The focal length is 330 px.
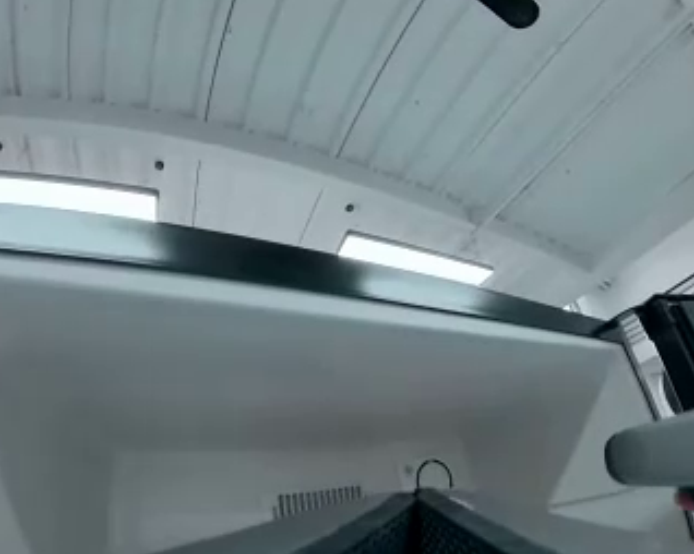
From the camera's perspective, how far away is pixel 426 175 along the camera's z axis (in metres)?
2.063

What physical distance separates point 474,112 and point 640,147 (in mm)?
1378

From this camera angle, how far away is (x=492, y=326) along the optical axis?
0.147m

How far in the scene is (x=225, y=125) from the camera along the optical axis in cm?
169.0

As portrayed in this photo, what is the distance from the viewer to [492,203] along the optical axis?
2.275 m

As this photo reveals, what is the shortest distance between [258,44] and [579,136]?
1923 mm

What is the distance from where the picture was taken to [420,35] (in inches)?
55.19

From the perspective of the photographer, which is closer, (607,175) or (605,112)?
(605,112)

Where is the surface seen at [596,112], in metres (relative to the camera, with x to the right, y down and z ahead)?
(1.475, -1.101, 1.628)

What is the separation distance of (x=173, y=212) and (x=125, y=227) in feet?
7.453

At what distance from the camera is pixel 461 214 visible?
7.090 ft

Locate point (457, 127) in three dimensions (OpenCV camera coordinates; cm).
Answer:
(60.2, -88.2, 179.5)

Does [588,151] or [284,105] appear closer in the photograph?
[284,105]

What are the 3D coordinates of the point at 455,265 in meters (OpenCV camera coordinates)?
(0.735, -0.096, 2.194)

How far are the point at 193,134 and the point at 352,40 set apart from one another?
2.800ft

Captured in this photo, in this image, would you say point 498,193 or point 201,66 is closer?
point 201,66

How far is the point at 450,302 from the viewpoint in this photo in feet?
0.467

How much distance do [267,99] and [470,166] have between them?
1251 mm

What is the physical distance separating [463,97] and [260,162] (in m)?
1.111

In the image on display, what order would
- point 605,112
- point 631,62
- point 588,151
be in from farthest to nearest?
point 588,151
point 605,112
point 631,62

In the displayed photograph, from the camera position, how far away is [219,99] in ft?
5.171

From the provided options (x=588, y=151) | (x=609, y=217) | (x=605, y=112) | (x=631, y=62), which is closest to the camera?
(x=631, y=62)

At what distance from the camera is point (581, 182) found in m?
2.095
